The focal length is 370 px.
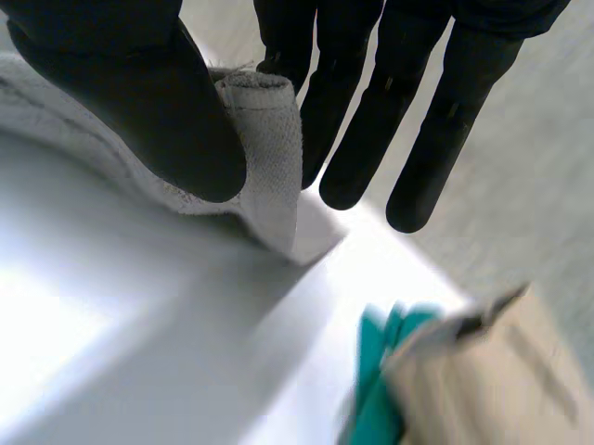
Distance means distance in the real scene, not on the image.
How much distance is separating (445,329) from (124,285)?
9.93 inches

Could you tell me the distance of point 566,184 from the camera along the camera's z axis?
0.49 meters

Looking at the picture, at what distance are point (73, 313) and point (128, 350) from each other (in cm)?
3.4

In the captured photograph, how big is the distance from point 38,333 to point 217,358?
0.315 ft

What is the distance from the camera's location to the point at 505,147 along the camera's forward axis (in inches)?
20.04

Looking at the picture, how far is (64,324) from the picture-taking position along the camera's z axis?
7.22 inches

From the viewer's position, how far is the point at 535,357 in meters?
0.19

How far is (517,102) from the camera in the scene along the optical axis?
49.1 cm

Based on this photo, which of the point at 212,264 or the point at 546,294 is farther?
the point at 546,294

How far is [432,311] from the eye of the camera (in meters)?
0.36

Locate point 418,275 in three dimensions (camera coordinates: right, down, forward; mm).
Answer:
(182, 83, 534)

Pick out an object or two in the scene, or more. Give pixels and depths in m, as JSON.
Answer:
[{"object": "folded beige cloth", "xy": [491, 379], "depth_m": 0.160}]

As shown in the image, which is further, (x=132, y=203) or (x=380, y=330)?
(x=380, y=330)

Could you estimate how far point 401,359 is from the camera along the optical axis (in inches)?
9.37

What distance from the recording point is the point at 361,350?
30.9 centimetres

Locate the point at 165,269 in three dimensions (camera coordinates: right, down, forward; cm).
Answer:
(-8.7, 3.4, 24.8)

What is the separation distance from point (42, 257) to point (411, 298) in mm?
394
